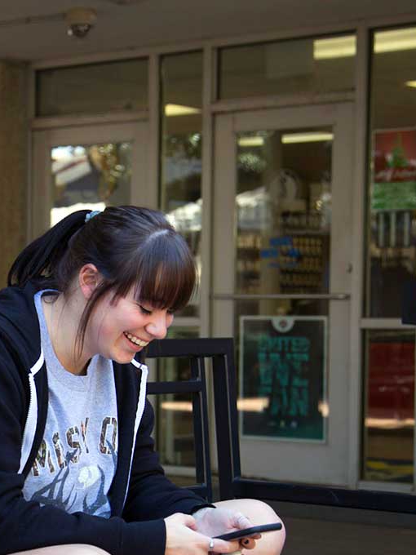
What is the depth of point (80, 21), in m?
8.734
